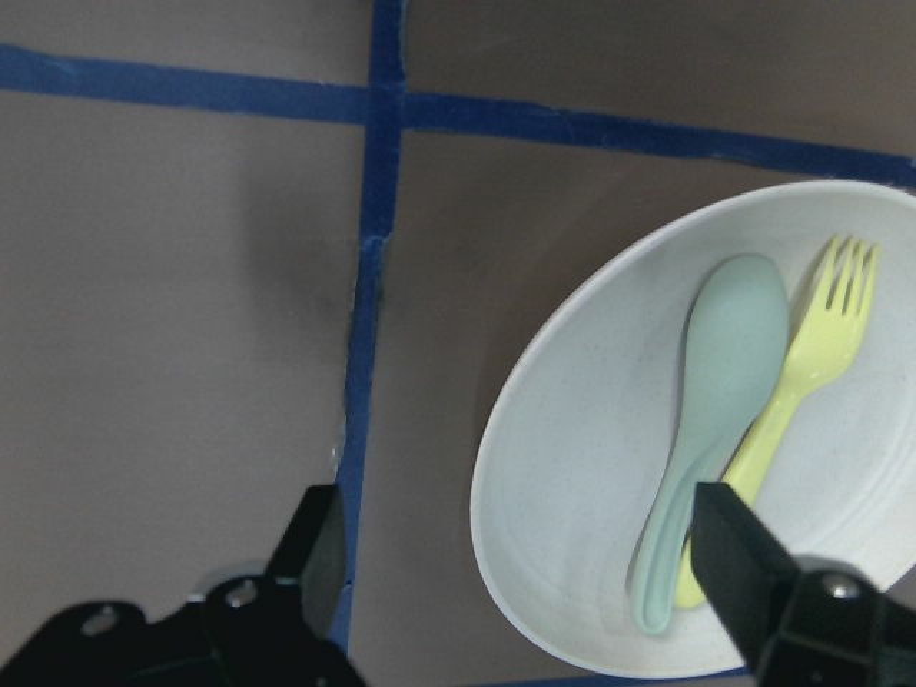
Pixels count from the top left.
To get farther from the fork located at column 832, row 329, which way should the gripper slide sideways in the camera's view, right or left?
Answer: Left.
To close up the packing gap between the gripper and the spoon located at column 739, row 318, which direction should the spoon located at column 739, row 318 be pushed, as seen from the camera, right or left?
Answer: Left.
